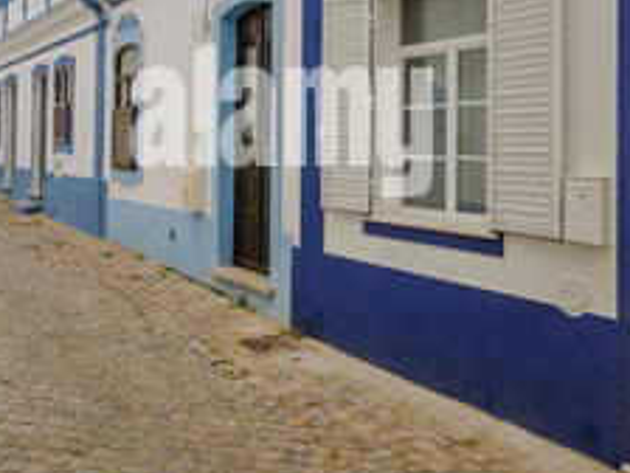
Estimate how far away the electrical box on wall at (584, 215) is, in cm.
336.5
